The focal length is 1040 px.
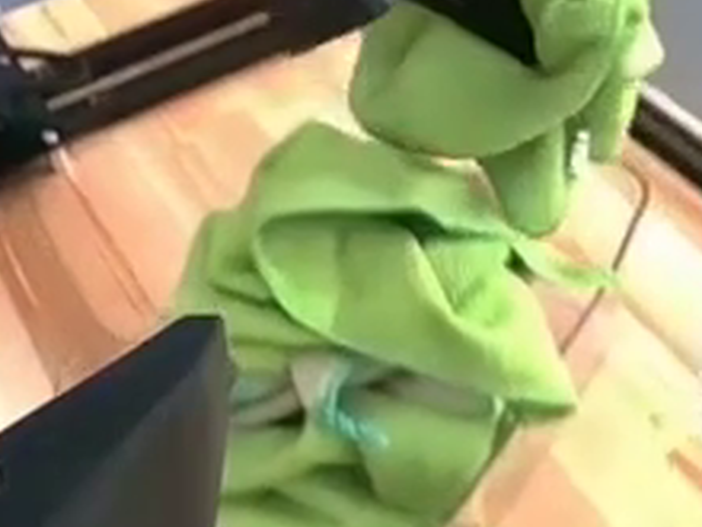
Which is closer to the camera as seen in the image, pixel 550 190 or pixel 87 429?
pixel 87 429

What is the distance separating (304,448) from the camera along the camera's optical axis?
406mm

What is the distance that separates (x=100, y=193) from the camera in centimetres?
66.9

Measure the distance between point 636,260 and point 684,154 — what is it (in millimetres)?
90

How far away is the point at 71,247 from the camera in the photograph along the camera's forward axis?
641mm

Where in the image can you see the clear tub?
(374, 324)

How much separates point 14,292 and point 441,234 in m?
0.306

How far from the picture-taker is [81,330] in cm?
59.4

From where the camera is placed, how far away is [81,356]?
1.908 feet

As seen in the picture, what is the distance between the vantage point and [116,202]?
663 mm

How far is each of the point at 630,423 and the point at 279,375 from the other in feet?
0.652

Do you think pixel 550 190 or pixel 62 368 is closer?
pixel 550 190

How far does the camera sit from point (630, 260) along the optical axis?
0.586 meters

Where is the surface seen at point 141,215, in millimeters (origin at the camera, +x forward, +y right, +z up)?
(652, -130, 31)

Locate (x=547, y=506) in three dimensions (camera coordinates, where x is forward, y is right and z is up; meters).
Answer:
(0.492, 0.092, -0.112)

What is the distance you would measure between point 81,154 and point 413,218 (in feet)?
1.138

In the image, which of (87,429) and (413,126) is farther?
(413,126)

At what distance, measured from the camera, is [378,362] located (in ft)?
1.341
